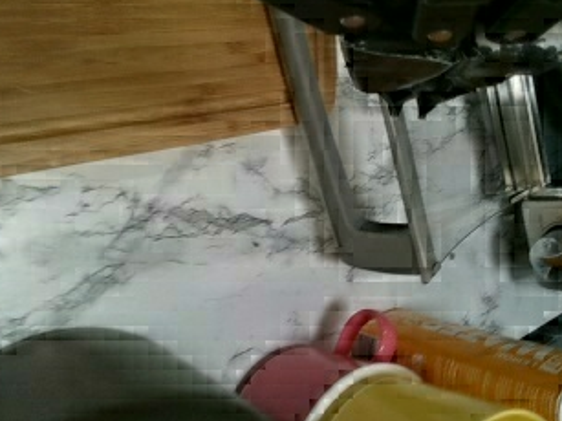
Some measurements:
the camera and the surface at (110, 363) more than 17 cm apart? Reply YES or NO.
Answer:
YES
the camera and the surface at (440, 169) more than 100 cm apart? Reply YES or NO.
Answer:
NO
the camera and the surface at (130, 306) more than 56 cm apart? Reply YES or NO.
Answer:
NO
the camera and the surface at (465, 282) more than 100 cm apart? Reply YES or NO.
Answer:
NO
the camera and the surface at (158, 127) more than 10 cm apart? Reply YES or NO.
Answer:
YES
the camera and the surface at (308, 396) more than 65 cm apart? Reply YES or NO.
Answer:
NO
